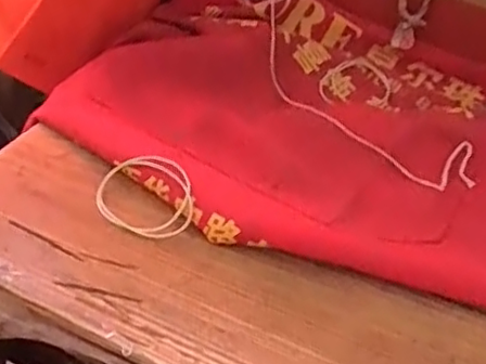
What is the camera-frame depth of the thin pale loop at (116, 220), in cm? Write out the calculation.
Opposite edges: (95, 199), (194, 200)
Actual span parallel to the image plane ≈ 6.3 cm
Span in pixels = √((194 - 95)² + (200 - 199)²) = 99 px
Focal length ≈ 680 px
Depth = focal length · actual span / span in pixels = 680 · 6.3 / 99 = 43.3 cm
